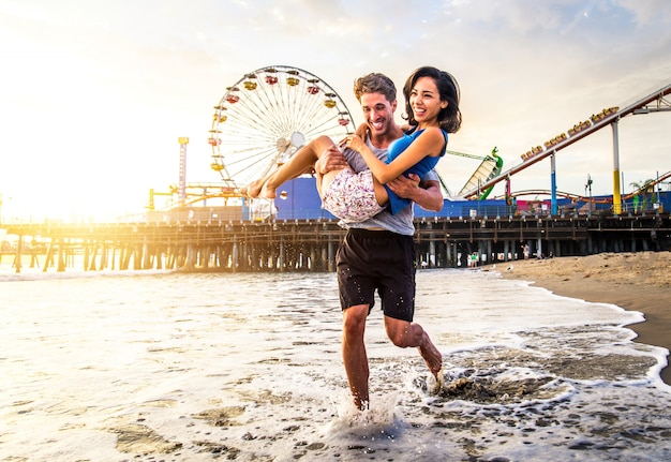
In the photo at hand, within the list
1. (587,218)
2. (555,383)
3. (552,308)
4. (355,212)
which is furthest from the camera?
(587,218)

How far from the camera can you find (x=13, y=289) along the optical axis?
628 inches

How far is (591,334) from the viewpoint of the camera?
4.43 metres

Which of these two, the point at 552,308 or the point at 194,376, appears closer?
the point at 194,376

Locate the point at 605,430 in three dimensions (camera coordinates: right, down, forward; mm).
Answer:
(1208, 894, 2125)

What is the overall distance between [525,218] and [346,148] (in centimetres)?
2947

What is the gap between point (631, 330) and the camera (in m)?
4.49

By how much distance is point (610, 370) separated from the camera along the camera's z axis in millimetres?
3088

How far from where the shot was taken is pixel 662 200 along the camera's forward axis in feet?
147

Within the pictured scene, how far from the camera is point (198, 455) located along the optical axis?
6.59 feet

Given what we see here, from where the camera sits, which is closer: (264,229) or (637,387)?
(637,387)

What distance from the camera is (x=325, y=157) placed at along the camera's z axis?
2.49 meters

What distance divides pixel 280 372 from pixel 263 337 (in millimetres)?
1686

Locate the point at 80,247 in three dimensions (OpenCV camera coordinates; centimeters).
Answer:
(-2452, 155, 4566)

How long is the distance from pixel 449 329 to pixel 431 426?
115 inches

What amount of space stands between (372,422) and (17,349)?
12.7 ft

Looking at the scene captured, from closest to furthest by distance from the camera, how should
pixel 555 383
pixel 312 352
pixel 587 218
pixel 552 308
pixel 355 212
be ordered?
pixel 355 212 → pixel 555 383 → pixel 312 352 → pixel 552 308 → pixel 587 218

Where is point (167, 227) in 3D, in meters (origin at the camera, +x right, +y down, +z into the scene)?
(-12.30, -0.24, 34.75)

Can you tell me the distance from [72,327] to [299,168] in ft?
16.1

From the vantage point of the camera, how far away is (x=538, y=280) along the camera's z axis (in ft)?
43.4

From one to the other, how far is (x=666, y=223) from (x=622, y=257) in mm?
18730

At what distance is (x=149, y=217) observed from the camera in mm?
46656

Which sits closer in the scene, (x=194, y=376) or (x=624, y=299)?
(x=194, y=376)
